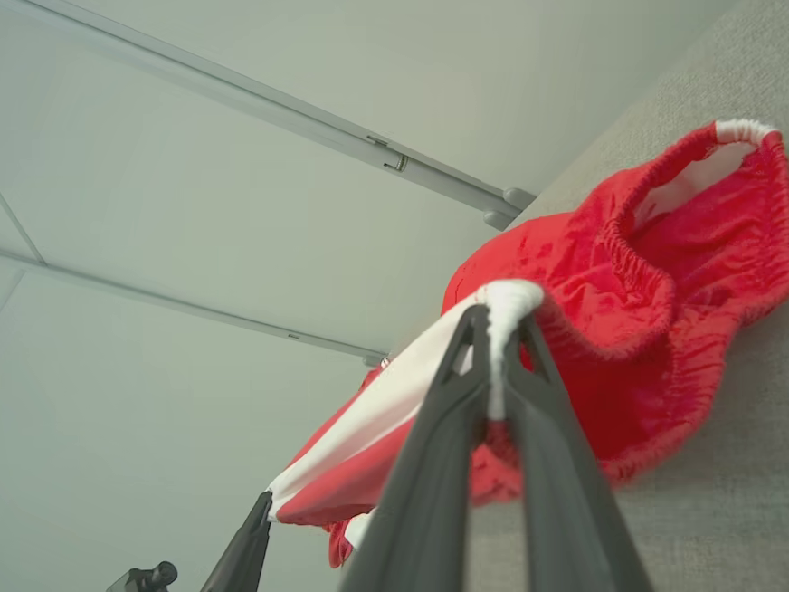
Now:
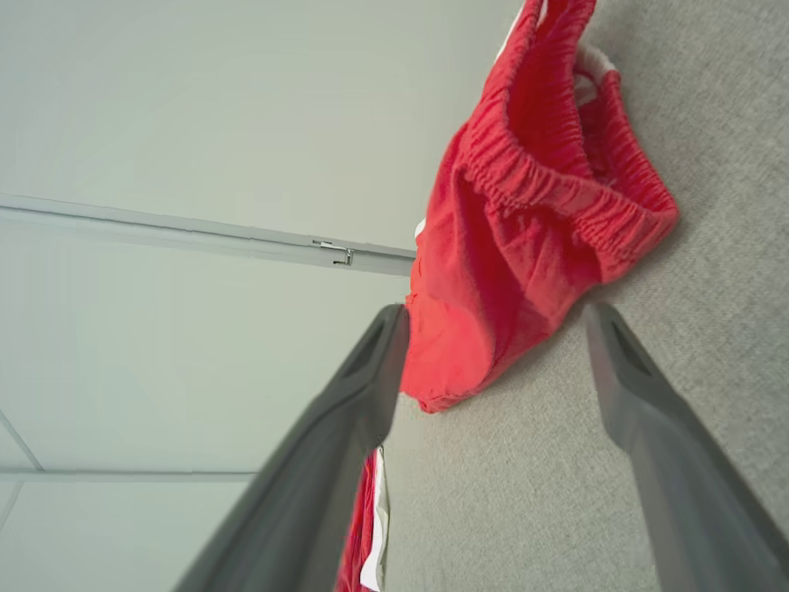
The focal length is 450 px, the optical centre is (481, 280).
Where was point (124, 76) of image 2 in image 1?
out of view
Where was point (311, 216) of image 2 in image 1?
[373, 111]
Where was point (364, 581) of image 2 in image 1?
[343, 527]
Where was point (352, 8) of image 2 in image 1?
out of view
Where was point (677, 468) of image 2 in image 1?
on the gripper
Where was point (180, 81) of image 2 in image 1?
out of view
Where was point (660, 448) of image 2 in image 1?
on the gripper
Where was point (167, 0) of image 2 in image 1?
out of view
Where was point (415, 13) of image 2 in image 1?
out of view
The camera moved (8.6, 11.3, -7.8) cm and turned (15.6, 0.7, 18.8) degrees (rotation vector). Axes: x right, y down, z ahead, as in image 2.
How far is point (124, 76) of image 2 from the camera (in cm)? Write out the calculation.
Same point in image 1: out of view, so can't triangulate
Estimated depth ≈ 58.2 cm
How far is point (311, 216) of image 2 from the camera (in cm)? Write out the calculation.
Same point in image 1: (373, 111)
Lens distortion: small
Corrected for the turn = (373, 111) rotated by (-15.6, -0.7, -18.8) degrees = (346, 280)
Parallax in y = 280 - 216 = 64 px
Pixels from centre = 280 - 280 = 0 px
Depth = (focal length · move down - pixels from centre · move ahead) / parallax = (450 · 11.3 - 0 · (-7.8)) / 64 = (5085 - 0) / 64 = 5085 / 64 = 79.5 cm
